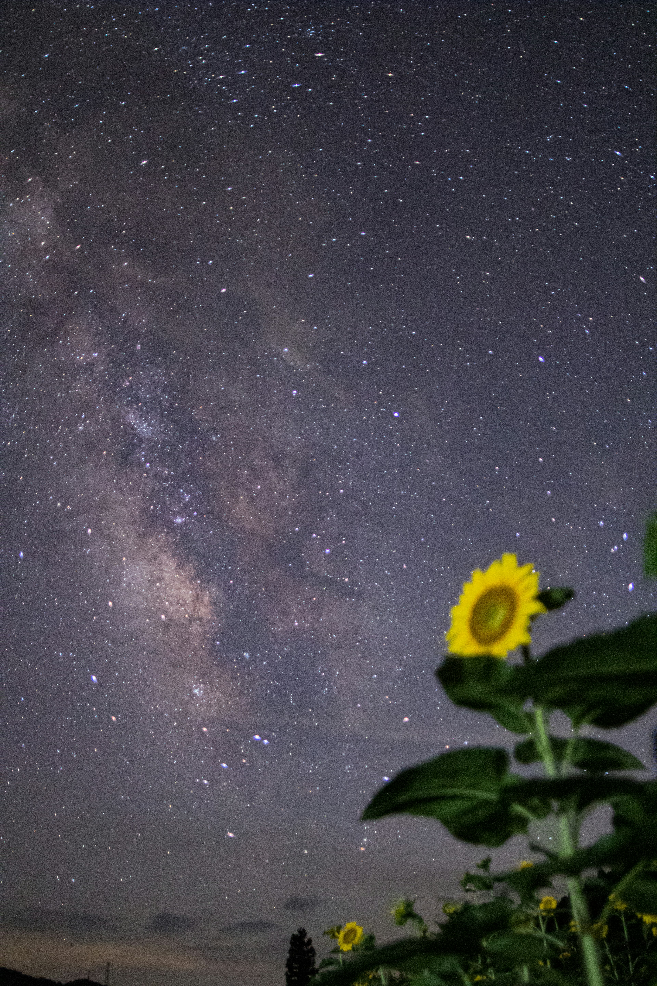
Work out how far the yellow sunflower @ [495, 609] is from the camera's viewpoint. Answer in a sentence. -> That's 136 cm.
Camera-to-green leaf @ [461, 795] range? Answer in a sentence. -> It's roughly 122 cm from the lens.
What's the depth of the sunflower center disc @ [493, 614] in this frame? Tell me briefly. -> Roughly 136 cm.
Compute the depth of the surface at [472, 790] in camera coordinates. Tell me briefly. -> Roughly 121 cm.
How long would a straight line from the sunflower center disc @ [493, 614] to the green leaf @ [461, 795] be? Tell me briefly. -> Approximately 28 cm.
